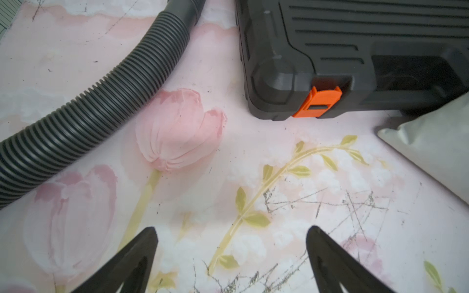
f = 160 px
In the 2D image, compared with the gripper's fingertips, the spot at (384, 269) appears lower.
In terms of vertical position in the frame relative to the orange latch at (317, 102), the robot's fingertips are further down.
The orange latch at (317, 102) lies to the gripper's right.
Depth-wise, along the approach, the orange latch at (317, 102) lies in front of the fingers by 114 mm.
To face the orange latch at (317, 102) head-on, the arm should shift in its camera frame up.
